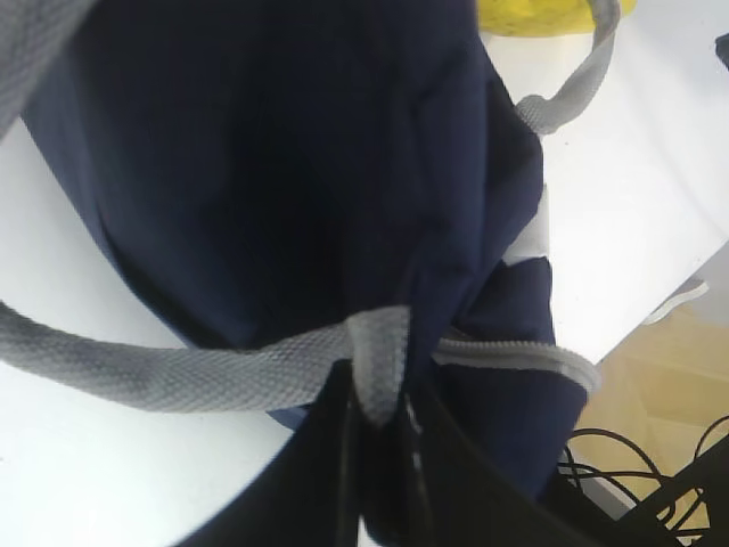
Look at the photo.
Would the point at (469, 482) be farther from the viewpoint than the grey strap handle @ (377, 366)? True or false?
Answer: False
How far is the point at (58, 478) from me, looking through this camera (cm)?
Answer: 24.0 cm
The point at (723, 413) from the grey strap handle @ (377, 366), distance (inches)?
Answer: 69.9 in
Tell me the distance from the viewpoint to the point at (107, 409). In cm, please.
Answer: 24.8 cm
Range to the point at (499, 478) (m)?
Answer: 0.076 m
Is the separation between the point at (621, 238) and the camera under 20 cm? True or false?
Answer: False
